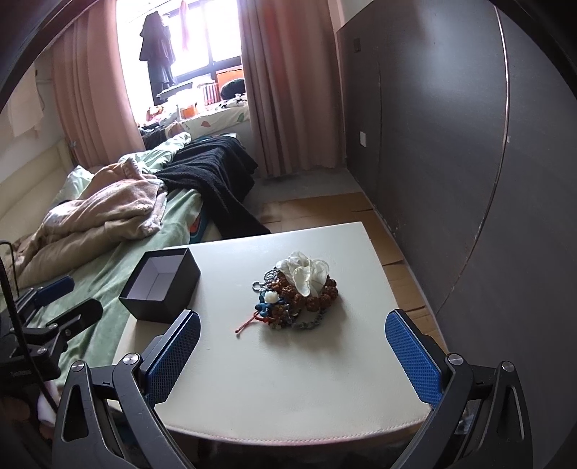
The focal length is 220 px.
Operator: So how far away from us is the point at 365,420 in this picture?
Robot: ~167 millimetres
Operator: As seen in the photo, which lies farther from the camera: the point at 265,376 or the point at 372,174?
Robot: the point at 372,174
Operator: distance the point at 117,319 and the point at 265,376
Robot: ~308 millimetres
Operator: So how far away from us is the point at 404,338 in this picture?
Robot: ~84 millimetres
